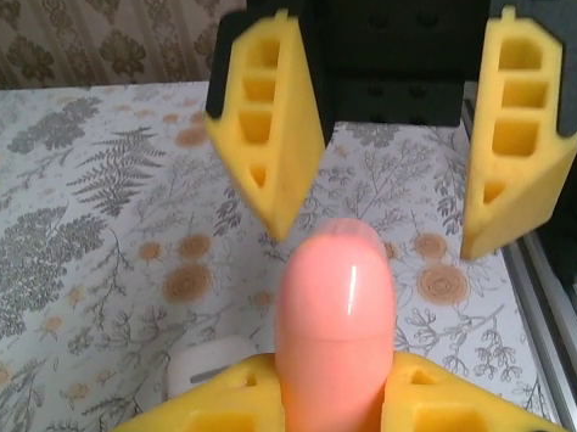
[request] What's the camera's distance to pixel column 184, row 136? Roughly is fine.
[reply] About 55 cm
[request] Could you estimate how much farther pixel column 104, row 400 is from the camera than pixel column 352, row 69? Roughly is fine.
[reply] About 15 cm
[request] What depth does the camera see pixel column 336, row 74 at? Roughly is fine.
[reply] About 18 cm
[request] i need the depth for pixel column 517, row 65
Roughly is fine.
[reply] About 12 cm
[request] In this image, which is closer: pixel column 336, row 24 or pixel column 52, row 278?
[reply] Pixel column 336, row 24
